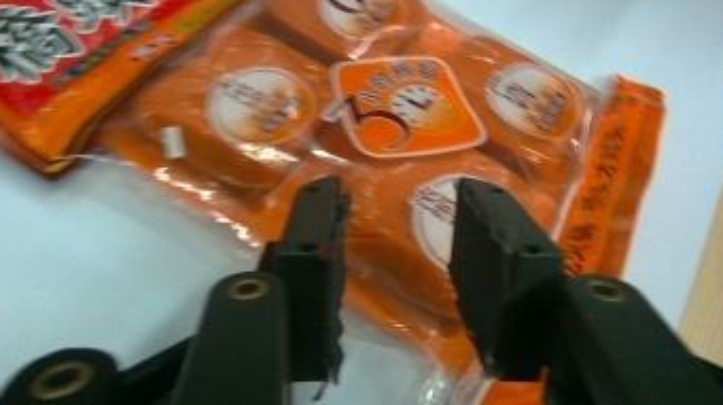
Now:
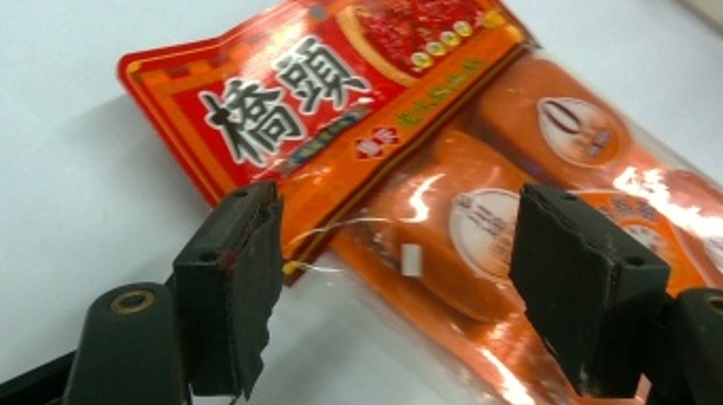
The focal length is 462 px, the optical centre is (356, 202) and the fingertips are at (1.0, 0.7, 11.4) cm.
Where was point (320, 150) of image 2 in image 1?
[97, 63]
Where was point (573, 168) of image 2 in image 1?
[349, 42]
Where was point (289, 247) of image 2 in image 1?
[57, 146]
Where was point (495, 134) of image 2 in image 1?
[273, 24]
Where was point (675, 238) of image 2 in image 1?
[455, 92]
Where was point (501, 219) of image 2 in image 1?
[262, 92]
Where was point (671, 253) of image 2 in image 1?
[446, 105]
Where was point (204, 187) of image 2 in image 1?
out of view
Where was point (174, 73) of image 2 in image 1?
out of view
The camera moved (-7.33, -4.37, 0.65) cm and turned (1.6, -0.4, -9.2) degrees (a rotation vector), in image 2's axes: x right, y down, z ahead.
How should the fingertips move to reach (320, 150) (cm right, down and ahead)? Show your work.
Match in image 1: (97, 63)
Lens distortion: small
Without the rotation = (97, 63) rotated by (-1.6, 0.4, 9.2) degrees = (128, 39)
Disparity in x = 128 - 320 = -192 px
Pixels from centre = 128 - 356 = -228 px
Depth = (focal length · move right - pixels from centre · move ahead) / disparity = (462 · (-7.33) - (-228) · 0.65) / (-192) = (-3386.46 - (-148.2)) / (-192) = -3238.26 / (-192) = 16.9 cm
Right of the camera = (x - centre x) · depth / focal length = (320 - 356) · 16.9 / 462 = -1.3 cm
Down from the camera = (y - centre y) · depth / focal length = (150 - 202) · 16.9 / 462 = -1.9 cm
Offset = (right, down, depth) - fingertips = (-1.3, -1.9, 16.9) - (1.0, 0.7, 11.4) = (-2.3, -2.6, 5.5) cm
Between the fingers? no
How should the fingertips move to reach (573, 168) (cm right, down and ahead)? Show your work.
Match in image 1: (349, 42)
Lens distortion: small
Without the rotation = (349, 42) rotated by (-1.6, 0.4, 9.2) degrees = (377, 57)
Disparity in x = 377 - 573 = -196 px
Pixels from centre = 377 - 356 = 21 px
Depth = (focal length · move right - pixels from centre · move ahead) / disparity = (462 · (-7.33) - 21 · 0.65) / (-196) = (-3386.46 - 13.65) / (-196) = -3400.11 / (-196) = 17.3 cm
Right of the camera = (x - centre x) · depth / focal length = (573 - 356) · 17.3 / 462 = 8.1 cm
Down from the camera = (y - centre y) · depth / focal length = (168 - 202) · 17.3 / 462 = -1.3 cm
Offset = (right, down, depth) - fingertips = (8.1, -1.3, 17.3) - (1.0, 0.7, 11.4) = (7.1, -2.0, 5.9) cm
Between the fingers? no
